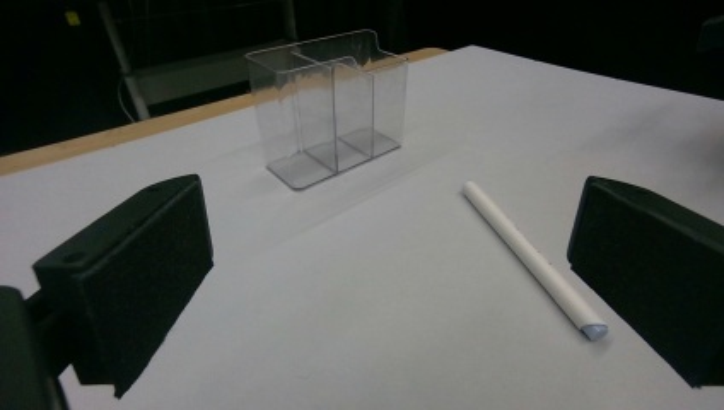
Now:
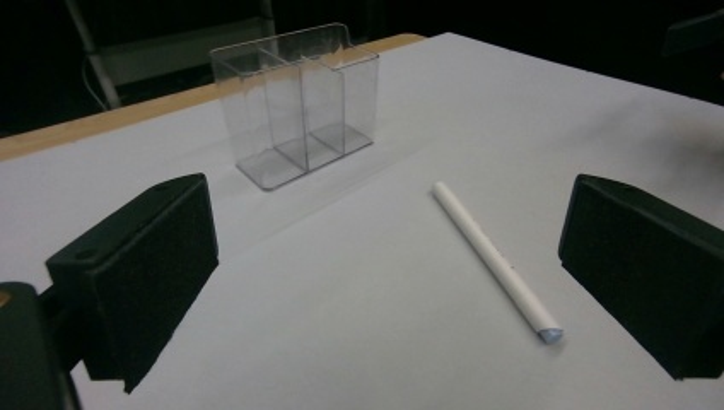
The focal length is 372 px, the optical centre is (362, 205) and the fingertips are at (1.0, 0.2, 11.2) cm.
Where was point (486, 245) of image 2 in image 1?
[521, 242]
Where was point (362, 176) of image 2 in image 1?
[391, 178]
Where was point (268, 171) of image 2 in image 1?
[298, 172]
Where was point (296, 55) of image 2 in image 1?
[327, 61]
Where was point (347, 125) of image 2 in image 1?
[375, 130]
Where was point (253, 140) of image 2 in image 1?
[284, 143]
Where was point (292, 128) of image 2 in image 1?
[323, 133]
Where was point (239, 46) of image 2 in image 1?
[275, 50]
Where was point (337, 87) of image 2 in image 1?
[367, 91]
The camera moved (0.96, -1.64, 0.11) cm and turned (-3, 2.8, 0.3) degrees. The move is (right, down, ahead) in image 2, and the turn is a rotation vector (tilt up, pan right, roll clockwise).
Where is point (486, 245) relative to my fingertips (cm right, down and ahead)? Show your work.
In image 1: (521, 242)
Lens distortion: small
Without the rotation = (521, 242) rotated by (3, -2.8, -0.3) degrees = (500, 221)
Shift in y = 221 - 245 = -24 px
Pixels from centre = 221 - 205 = 16 px
Depth = (focal length * move down - pixels from centre * move ahead) / shift = (372 * (-1.64) - 16 * 0.11) / (-24) = (-610.08 - 1.76) / (-24) = -611.84 / (-24) = 25.5 cm
Right of the camera = (x - centre x) * depth / focal length = (486 - 362) * 25.5 / 372 = 8.5 cm
Down from the camera = (y - centre y) * depth / focal length = (245 - 205) * 25.5 / 372 = 2.7 cm
Offset = (right, down, depth) - fingertips = (8.5, 2.7, 25.5) - (1.0, 0.2, 11.2) = (7.5, 2.5, 14.3) cm
Between the fingers? no
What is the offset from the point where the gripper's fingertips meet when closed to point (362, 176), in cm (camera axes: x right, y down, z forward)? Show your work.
In image 1: (391, 178)
Lens distortion: small
Without the rotation = (391, 178) rotated by (3, -2.8, -0.3) degrees = (373, 158)
Shift in y = 158 - 176 = -18 px
Pixels from centre = 158 - 205 = -47 px
Depth = (focal length * move down - pixels from centre * move ahead) / shift = (372 * (-1.64) - (-47) * 0.11) / (-18) = (-610.08 - (-5.17)) / (-18) = -604.91 / (-18) = 33.6 cm
Right of the camera = (x - centre x) * depth / focal length = (362 - 362) * 33.6 / 372 = 0.0 cm
Down from the camera = (y - centre y) * depth / focal length = (176 - 205) * 33.6 / 372 = -2.6 cm
Offset = (right, down, depth) - fingertips = (0.0, -2.6, 33.6) - (1.0, 0.2, 11.2) = (-1.0, -2.8, 22.4) cm
Between the fingers? no
